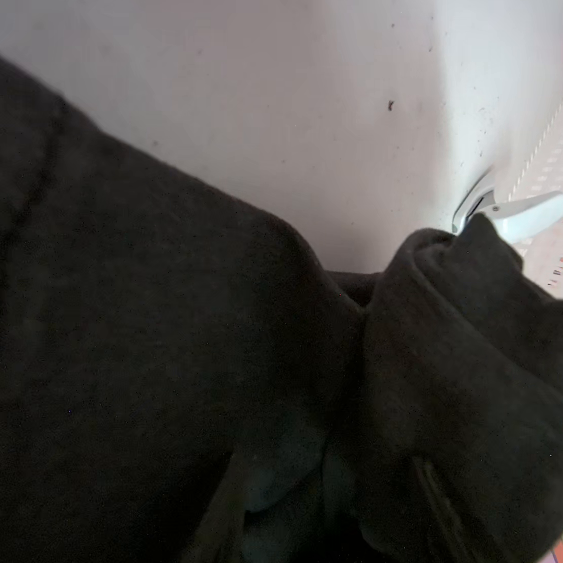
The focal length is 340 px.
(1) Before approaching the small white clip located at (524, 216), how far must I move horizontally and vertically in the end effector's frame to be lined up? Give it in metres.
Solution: right 0.124m / up 0.025m
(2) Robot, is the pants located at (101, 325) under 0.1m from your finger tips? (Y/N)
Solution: Y
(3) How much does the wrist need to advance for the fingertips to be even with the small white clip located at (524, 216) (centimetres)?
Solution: roughly 14.5cm
